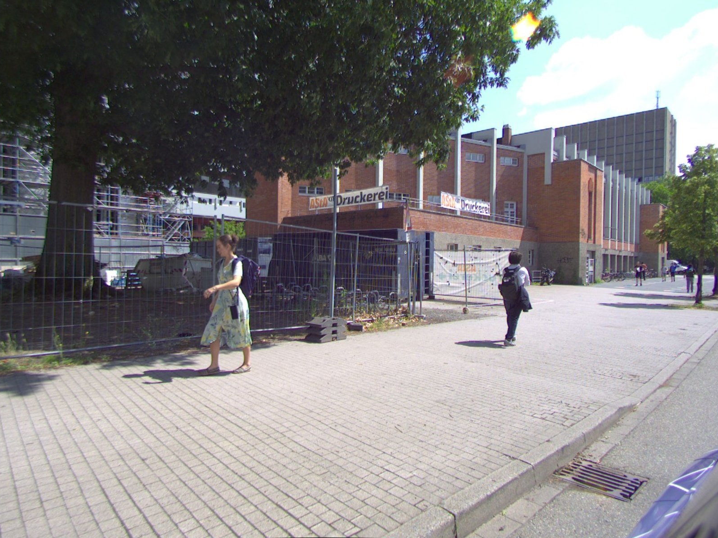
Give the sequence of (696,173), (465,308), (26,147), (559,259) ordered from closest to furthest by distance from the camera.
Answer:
(465,308), (26,147), (696,173), (559,259)

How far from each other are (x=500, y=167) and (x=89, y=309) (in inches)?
1265

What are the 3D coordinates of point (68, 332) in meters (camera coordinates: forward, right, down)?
(7.53, -5.14, 1.09)

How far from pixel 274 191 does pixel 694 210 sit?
2100 cm

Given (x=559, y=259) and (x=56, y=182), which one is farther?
(x=559, y=259)

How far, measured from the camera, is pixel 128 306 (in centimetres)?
1085

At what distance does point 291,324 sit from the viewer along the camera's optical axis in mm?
9404

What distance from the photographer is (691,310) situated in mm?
15790

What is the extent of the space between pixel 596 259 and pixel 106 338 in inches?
1489

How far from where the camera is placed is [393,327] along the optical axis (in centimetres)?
992

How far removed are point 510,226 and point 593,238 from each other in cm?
893

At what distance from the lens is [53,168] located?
38.4 feet

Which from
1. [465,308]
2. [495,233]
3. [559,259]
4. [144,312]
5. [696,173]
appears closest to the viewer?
[144,312]

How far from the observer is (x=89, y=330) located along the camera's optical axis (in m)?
7.88

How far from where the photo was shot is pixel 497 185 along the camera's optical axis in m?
35.2

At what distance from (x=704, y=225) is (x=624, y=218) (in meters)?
38.9

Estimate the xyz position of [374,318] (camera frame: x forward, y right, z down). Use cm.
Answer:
(1028, 34, 108)

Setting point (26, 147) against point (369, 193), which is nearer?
point (26, 147)

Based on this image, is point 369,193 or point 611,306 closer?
point 611,306

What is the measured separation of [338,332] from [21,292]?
932 centimetres

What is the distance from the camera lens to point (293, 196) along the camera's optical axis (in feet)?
94.0

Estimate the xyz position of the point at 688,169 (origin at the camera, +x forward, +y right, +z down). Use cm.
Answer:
(1903, 1324, -388)

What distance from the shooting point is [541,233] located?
35.7 m
